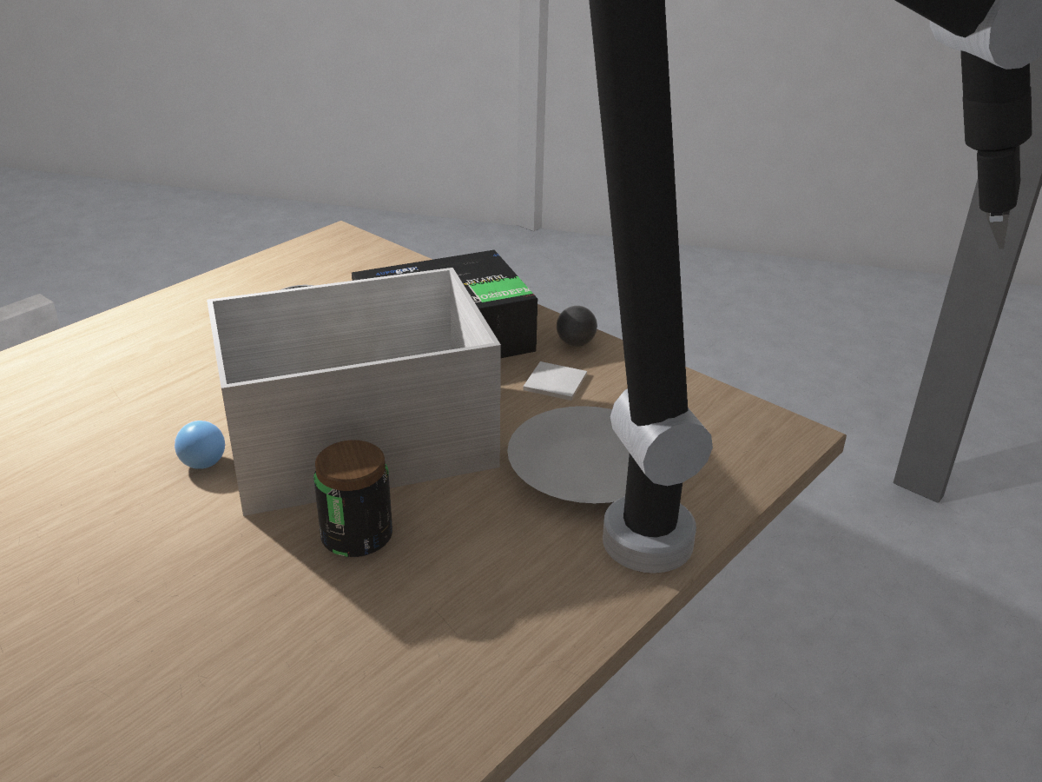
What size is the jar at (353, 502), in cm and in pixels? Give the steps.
True size ≈ 12.0 cm
Edge pixels: (347, 441), (360, 555)
Size in pixels = √((360 - 347)² + (555 - 441)²) = 115 px
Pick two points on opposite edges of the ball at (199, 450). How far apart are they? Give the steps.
True size ≈ 5.5 cm
Edge pixels: (199, 420), (199, 468)
Size in pixels = 468 - 420 = 48 px
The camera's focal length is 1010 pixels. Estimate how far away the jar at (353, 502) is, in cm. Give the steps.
Depth = focal length · true size / size in pixels = 1010 · 12.0 / 115 = 105.4 cm
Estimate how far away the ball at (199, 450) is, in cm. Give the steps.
Depth = focal length · true size / size in pixels = 1010 · 5.5 / 48 = 115.7 cm
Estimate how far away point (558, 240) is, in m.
3.684
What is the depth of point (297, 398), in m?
1.071
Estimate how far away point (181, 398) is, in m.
1.322
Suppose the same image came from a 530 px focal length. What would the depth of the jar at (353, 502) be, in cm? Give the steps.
Depth = focal length · true size / size in pixels = 530 · 12.0 / 115 = 55.3 cm
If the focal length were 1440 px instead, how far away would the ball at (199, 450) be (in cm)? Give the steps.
Depth = focal length · true size / size in pixels = 1440 · 5.5 / 48 = 165.0 cm
